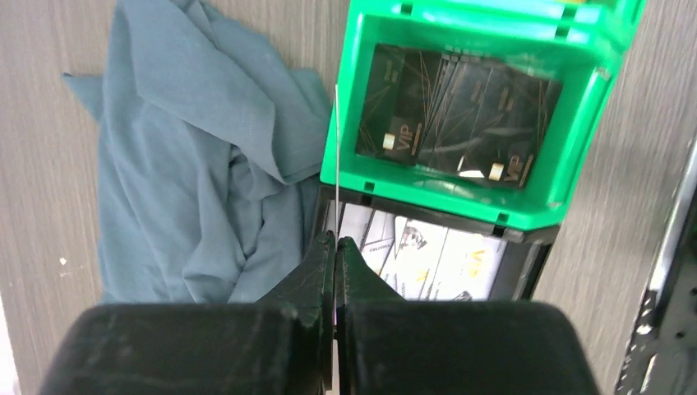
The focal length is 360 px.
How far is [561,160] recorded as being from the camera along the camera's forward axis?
0.800 ft

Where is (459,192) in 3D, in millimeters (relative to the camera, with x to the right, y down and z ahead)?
(81, -6, 248)

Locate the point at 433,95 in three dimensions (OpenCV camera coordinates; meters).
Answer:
(0.069, -0.082, 0.275)

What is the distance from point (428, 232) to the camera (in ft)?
0.973

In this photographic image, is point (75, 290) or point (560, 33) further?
point (75, 290)

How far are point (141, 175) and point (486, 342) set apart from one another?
1.114 ft

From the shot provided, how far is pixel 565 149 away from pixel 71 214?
485mm

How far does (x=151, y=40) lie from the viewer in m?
0.254

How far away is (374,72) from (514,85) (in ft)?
0.347

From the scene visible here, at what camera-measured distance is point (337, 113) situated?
22.6 centimetres

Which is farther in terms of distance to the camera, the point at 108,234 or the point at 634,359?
the point at 108,234

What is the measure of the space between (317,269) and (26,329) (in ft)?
1.809

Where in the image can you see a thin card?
(336, 164)

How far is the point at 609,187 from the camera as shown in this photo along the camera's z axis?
282mm

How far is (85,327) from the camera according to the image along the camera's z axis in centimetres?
3.3

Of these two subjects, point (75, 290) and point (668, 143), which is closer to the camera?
point (668, 143)

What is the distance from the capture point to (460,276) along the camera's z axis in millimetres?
306

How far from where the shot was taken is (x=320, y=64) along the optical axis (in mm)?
304
